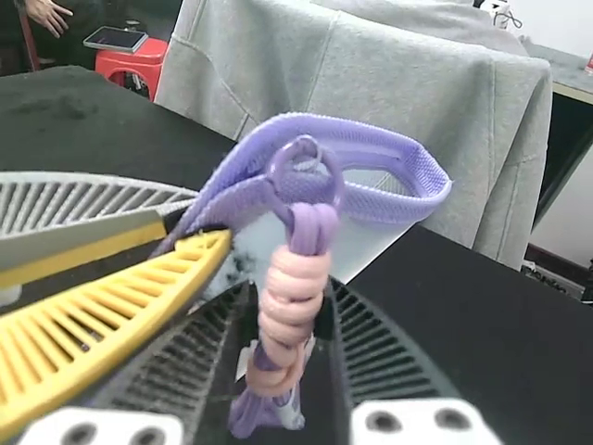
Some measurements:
Which one is farther, camera-wise: the spot at pixel column 498, row 299 or the spot at pixel column 549, row 228?
spot at pixel column 549, row 228

closer to camera: the spot at pixel column 470, row 146 or the spot at pixel column 278, row 398?
spot at pixel column 278, row 398

The spot at pixel column 49, row 244 — depth? Give it in inches. Leave out the unit.
5.0

